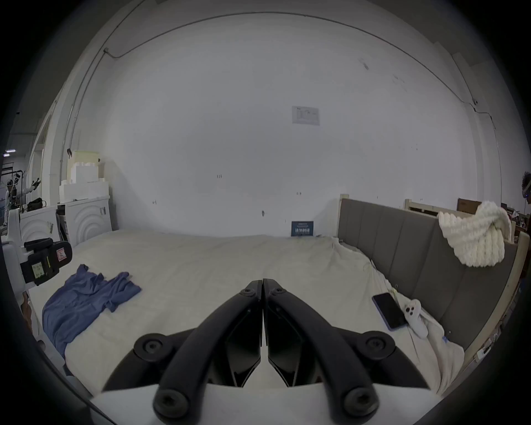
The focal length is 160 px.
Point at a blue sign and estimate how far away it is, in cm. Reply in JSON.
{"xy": [299, 228], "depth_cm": 120.4}
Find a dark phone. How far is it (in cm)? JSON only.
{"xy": [384, 301], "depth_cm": 37.5}
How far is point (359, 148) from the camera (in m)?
1.09
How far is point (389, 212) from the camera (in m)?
0.54
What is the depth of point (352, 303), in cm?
41.5
